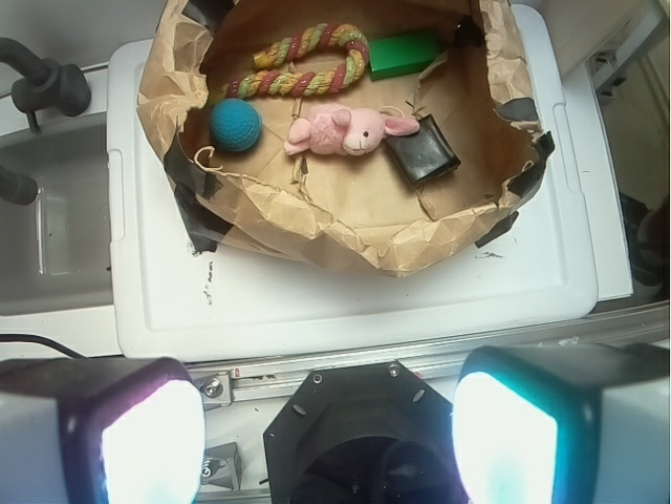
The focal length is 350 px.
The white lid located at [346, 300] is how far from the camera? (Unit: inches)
Roughly 11.7 in
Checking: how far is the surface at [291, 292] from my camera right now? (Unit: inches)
Roughly 11.8 in
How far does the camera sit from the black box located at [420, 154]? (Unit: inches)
Roughly 10.8 in
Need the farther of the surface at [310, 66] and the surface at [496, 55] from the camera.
The surface at [310, 66]
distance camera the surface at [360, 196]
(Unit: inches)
Roughly 11.6 in
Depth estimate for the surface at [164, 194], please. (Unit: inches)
Roughly 12.2 in
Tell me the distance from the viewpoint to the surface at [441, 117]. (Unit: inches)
Roughly 11.6 in
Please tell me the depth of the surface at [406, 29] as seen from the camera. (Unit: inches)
Roughly 11.6 in
